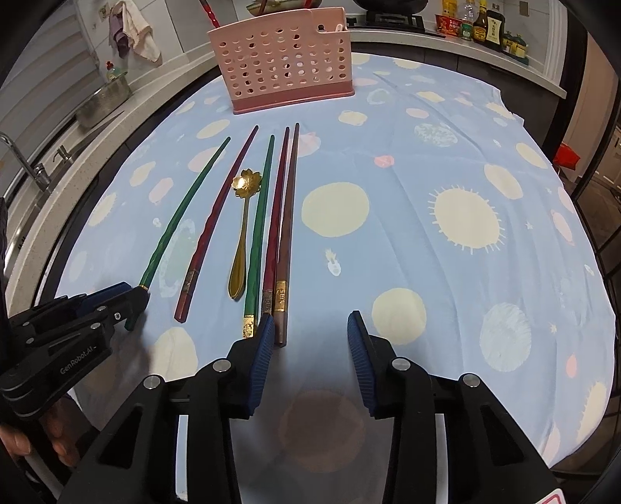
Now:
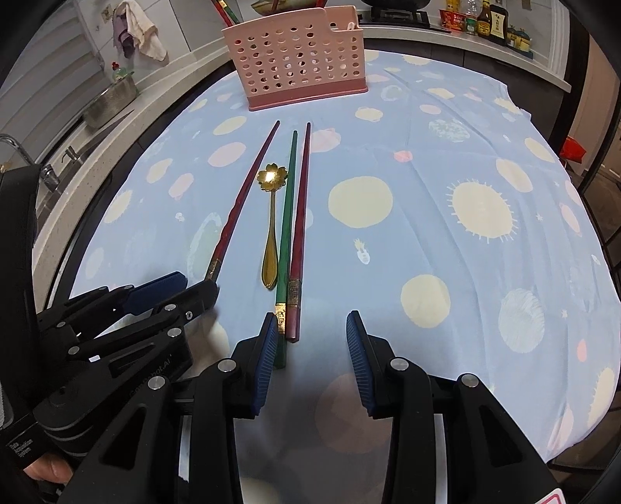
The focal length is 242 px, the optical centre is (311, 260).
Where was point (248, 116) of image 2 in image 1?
[231, 119]
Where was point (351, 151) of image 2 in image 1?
[330, 156]
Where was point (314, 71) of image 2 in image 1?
[299, 74]
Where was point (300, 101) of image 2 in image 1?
[284, 105]
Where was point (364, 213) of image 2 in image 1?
[338, 221]
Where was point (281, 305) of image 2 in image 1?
[250, 317]
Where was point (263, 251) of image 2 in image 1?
[232, 260]
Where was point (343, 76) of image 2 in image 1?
[329, 79]
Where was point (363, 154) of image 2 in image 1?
[342, 159]
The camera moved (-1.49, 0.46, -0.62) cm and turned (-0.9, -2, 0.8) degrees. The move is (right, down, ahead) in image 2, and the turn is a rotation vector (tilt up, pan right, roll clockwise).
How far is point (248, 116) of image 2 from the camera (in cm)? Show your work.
Same point in image 1: (231, 119)
Lens distortion: too large to triangulate
Estimated depth ≈ 29.9 cm
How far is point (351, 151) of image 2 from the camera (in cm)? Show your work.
Same point in image 1: (330, 156)
Lens distortion: too large to triangulate
Estimated depth ≈ 21.6 cm
